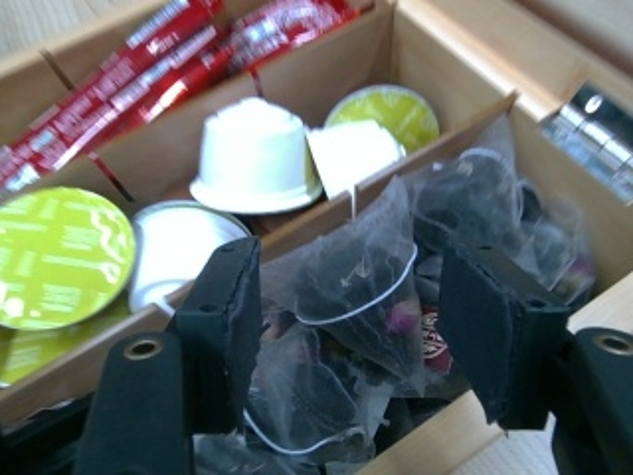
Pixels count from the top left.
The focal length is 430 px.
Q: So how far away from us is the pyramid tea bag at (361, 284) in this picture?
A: 5.1 inches
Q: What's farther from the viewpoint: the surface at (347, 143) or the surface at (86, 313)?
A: The surface at (347, 143)
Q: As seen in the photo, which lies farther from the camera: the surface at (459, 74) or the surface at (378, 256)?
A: The surface at (459, 74)
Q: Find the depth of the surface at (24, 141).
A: 7.7 inches
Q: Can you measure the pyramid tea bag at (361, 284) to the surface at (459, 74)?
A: 3.8 inches
